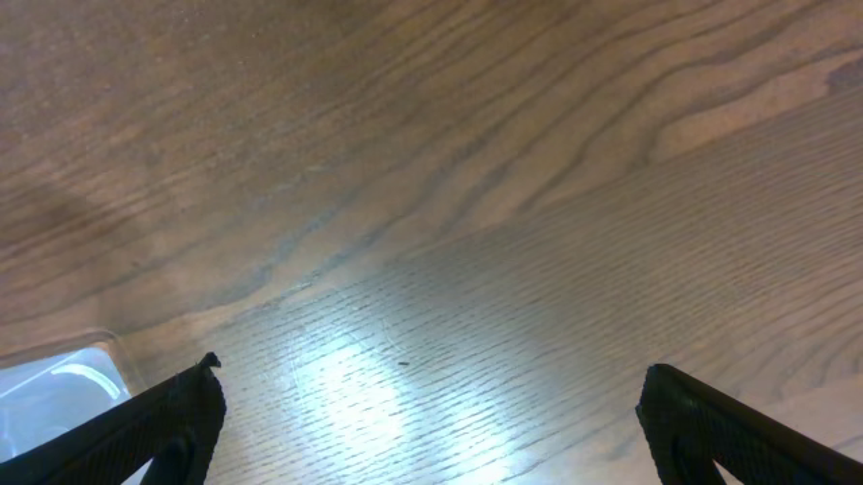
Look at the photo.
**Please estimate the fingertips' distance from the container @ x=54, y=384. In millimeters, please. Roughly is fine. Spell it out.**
two hundred seventy-four millimetres

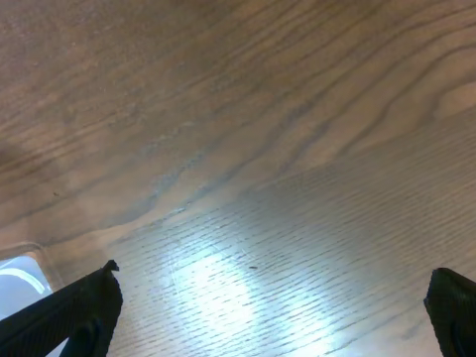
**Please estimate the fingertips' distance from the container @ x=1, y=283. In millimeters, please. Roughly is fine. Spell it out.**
two hundred seventy-one millimetres

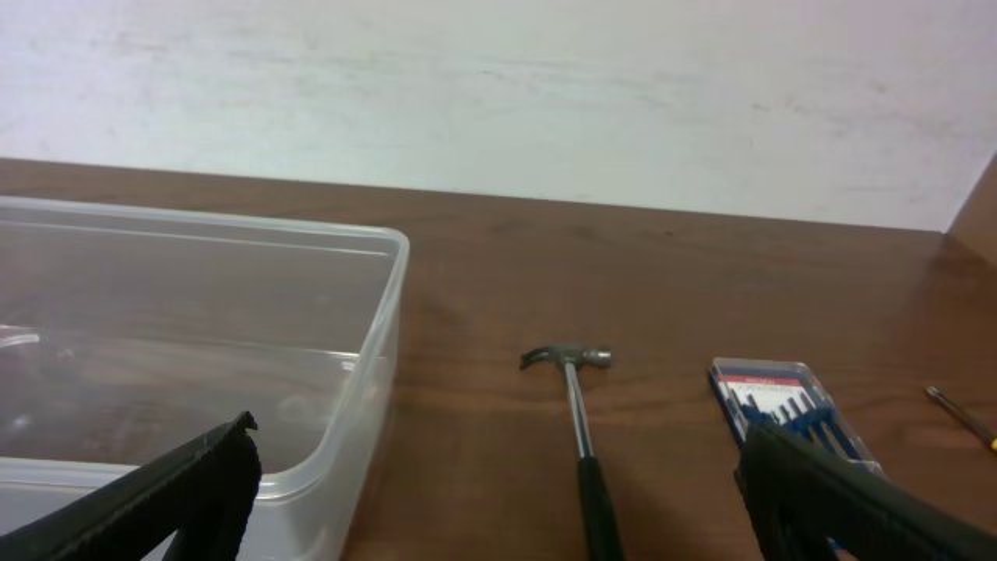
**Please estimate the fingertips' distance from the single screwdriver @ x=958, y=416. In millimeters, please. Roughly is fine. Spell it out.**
four hundred eighteen millimetres

